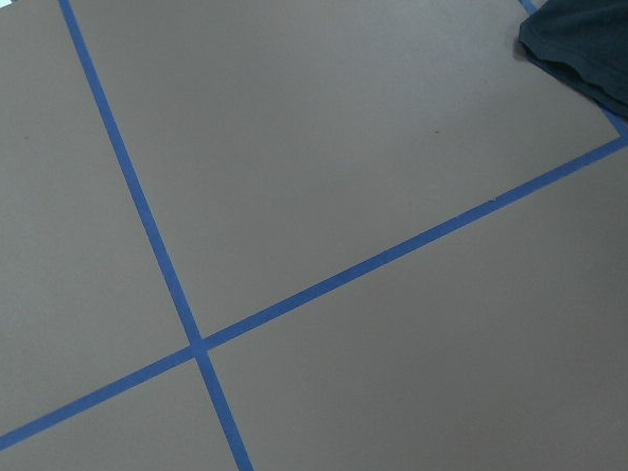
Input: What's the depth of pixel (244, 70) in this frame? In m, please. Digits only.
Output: 0.460
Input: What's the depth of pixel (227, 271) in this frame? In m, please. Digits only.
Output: 0.406
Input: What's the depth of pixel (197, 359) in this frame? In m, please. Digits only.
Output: 0.387
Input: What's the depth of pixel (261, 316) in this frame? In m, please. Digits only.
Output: 0.394
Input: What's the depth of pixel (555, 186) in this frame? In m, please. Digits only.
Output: 0.412
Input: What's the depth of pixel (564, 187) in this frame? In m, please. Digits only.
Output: 0.411
